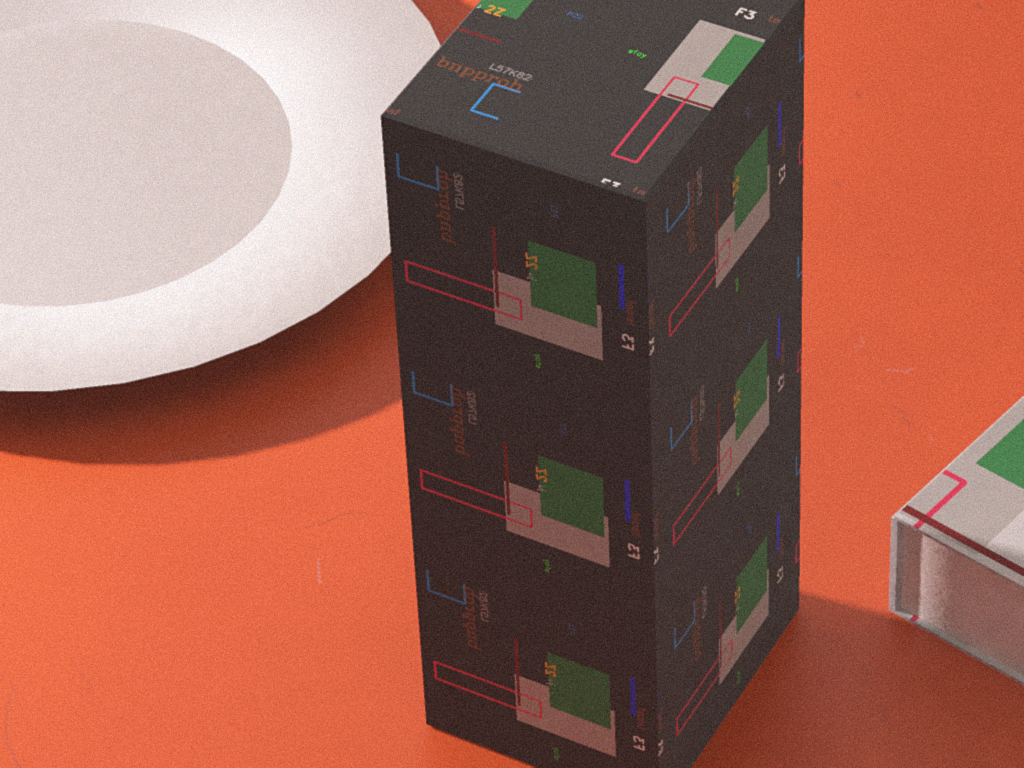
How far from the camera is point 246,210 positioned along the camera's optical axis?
126.0cm

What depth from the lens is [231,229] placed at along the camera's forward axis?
1.254m

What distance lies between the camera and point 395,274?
101.4cm

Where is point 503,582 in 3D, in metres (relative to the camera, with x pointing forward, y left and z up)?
(1.066, 0.002, -0.048)

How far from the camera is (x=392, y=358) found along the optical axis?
1.219 metres

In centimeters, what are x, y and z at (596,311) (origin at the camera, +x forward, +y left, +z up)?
(98.8, -1.9, 1.6)

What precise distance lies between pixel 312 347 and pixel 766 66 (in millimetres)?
258

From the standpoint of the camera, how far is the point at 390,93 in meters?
1.281

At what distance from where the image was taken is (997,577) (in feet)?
3.631

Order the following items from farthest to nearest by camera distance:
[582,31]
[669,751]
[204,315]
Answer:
[204,315], [669,751], [582,31]

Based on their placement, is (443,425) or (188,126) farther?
(188,126)

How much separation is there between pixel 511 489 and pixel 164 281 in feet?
0.741

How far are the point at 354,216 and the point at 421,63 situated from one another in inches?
2.60

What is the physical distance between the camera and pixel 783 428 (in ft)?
3.565

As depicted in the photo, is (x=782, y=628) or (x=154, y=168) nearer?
(x=782, y=628)

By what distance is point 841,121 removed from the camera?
128.5cm

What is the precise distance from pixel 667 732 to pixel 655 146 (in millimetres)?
175

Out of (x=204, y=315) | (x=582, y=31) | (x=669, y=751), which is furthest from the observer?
(x=204, y=315)

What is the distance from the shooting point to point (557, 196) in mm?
971

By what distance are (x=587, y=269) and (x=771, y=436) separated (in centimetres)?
11.6

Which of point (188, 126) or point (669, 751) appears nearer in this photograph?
point (669, 751)

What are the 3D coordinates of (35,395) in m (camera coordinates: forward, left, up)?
(1.213, 0.130, -0.003)

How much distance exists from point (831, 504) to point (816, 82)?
0.574 ft
